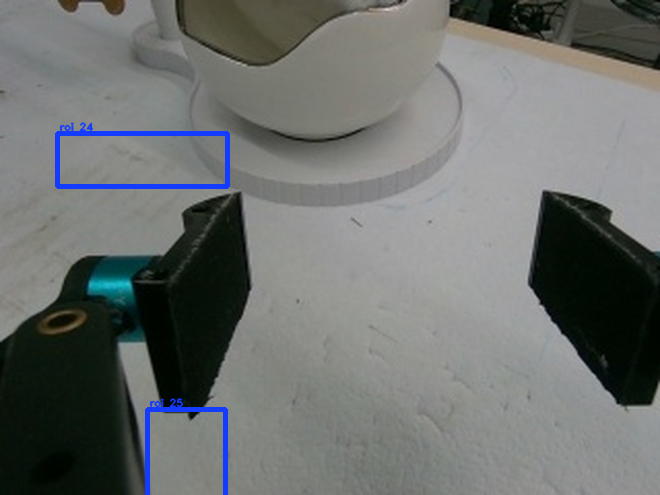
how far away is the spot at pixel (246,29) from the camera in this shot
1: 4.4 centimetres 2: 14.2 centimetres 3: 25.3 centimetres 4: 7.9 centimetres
3
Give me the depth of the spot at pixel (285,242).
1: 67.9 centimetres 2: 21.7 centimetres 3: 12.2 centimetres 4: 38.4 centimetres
2
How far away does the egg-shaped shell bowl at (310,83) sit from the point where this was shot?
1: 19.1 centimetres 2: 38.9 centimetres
1
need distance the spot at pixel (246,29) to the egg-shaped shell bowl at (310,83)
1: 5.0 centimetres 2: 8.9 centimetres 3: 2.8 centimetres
2
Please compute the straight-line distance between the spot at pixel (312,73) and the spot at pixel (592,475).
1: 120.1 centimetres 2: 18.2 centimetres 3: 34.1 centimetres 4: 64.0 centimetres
2
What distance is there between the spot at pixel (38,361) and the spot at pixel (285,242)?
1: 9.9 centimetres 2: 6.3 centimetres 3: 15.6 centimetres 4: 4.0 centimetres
3
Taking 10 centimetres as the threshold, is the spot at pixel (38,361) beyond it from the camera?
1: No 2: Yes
1
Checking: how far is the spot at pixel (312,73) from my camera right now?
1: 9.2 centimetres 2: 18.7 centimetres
2
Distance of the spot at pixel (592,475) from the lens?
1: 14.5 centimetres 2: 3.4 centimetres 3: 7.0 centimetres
1
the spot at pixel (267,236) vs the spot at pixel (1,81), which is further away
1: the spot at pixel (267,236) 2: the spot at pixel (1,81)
2
